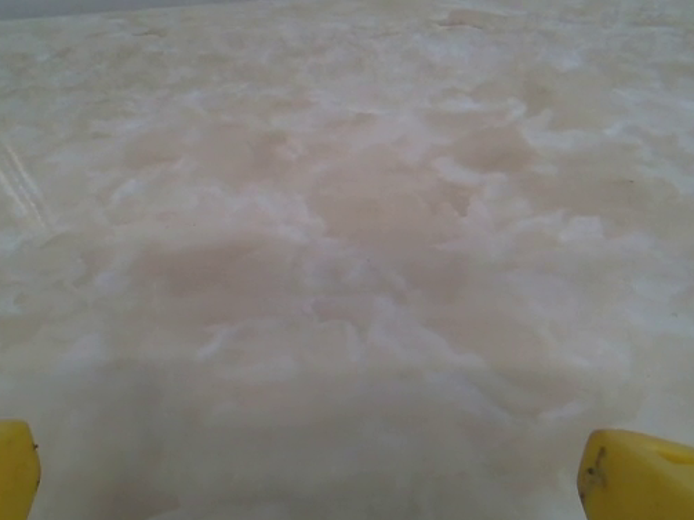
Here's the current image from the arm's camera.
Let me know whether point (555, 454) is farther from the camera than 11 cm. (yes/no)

Yes.

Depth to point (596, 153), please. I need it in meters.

0.262 m.

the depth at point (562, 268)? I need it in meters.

0.215 m.

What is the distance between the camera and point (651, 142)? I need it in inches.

10.5 in.

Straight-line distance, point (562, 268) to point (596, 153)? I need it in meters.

0.079 m.

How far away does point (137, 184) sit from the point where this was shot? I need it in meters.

0.257 m.

